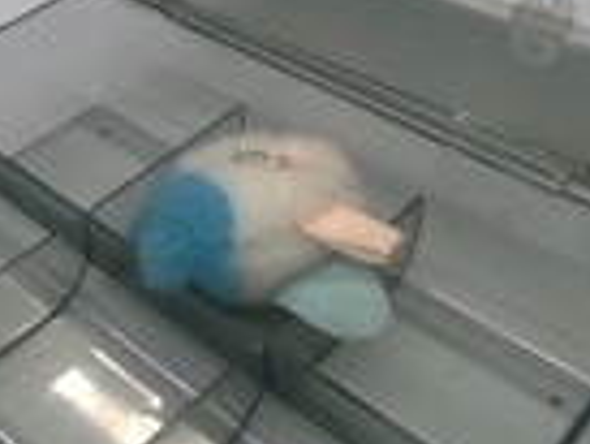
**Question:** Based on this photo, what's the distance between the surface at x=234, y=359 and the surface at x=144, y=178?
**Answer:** 2 in

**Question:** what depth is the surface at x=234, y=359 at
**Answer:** 9 in

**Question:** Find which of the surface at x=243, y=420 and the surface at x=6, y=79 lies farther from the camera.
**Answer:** The surface at x=6, y=79

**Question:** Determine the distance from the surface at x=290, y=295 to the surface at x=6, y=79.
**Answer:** 5 in

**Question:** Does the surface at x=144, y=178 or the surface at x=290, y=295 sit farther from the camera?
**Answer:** The surface at x=144, y=178

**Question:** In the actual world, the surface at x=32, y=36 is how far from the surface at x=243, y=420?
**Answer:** 5 in

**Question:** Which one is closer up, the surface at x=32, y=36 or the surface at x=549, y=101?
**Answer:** The surface at x=32, y=36

